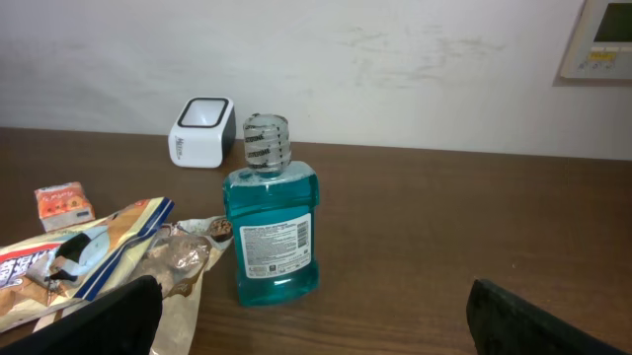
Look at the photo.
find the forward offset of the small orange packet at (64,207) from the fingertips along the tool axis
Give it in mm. 261
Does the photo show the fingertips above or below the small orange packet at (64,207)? below
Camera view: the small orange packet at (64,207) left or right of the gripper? left
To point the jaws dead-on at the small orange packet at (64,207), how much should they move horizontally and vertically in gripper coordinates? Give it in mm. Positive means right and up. [-304, -123]
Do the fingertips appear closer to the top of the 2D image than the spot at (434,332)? yes
